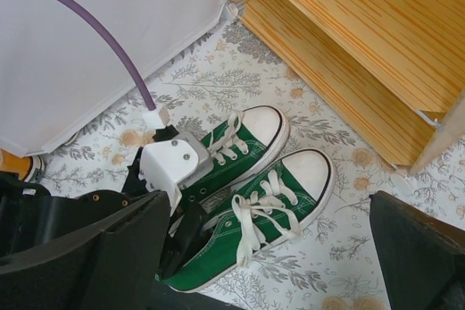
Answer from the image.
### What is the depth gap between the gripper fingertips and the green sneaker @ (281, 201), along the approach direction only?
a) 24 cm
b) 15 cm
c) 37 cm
b

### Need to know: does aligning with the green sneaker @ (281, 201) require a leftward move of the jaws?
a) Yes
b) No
b

